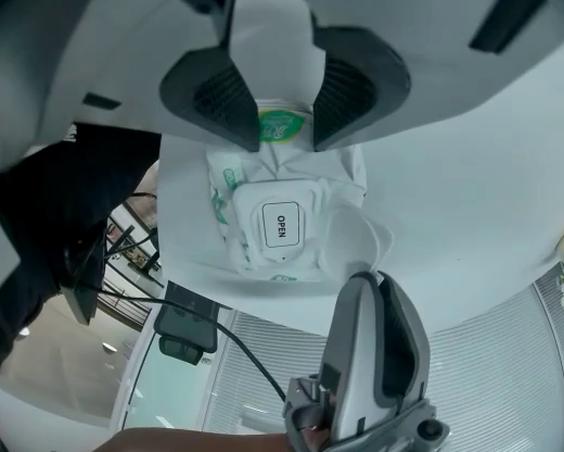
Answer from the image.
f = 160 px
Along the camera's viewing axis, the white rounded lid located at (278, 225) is 12.9 cm out.
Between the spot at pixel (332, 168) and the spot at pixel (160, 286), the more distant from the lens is the spot at pixel (160, 286).
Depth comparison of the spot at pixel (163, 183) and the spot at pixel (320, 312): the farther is the spot at pixel (320, 312).
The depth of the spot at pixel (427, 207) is 14.3 cm.
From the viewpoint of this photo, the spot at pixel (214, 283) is 33.9 cm away.
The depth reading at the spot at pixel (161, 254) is 29.8 cm.
